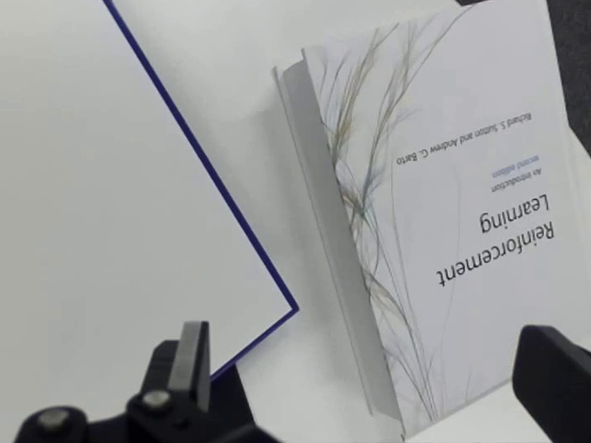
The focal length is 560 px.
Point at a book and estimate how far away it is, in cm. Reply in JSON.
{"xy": [425, 103], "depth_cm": 33.0}
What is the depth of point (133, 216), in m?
0.302
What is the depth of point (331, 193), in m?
0.326
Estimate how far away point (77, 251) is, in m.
0.289
